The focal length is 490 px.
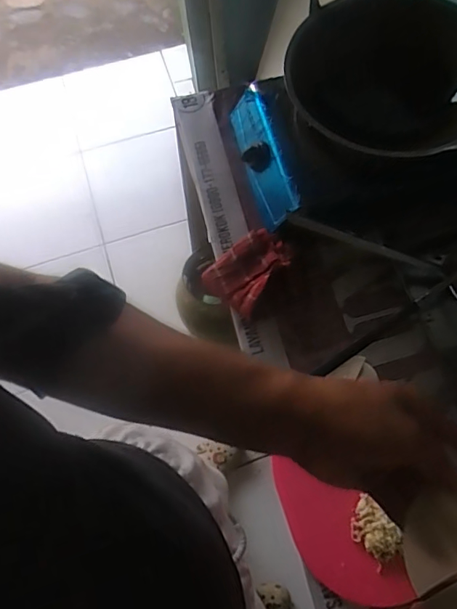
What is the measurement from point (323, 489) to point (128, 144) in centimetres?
153.5

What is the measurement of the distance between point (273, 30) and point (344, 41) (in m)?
0.93

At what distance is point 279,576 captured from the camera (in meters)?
1.27

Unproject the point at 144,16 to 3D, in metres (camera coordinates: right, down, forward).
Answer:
(-0.376, -1.292, 2.185)

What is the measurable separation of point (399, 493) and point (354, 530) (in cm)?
41.3

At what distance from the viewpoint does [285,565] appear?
4.192 ft

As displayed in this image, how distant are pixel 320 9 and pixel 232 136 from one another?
25.6 centimetres

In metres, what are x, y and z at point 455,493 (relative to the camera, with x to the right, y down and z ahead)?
(0.145, 0.121, 0.314)

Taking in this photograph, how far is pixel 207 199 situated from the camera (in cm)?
89.3

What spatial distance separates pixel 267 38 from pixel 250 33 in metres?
0.07

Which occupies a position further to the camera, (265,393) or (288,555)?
(288,555)

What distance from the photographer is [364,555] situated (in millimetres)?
666

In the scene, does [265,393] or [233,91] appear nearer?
[265,393]

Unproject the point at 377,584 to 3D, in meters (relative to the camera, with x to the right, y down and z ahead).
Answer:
(0.193, 0.362, 0.645)

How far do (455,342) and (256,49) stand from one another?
133.5cm

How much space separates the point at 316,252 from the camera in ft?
2.63

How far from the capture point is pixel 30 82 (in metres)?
2.00

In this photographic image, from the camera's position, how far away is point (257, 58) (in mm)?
1697

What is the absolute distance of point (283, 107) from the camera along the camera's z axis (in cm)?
82.6

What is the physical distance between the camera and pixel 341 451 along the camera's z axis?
30.9 cm

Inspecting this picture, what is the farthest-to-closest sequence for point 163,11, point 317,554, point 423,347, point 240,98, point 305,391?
point 163,11 → point 240,98 → point 423,347 → point 317,554 → point 305,391

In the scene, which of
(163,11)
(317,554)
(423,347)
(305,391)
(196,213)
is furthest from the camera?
(163,11)

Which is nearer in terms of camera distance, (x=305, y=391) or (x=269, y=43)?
(x=305, y=391)
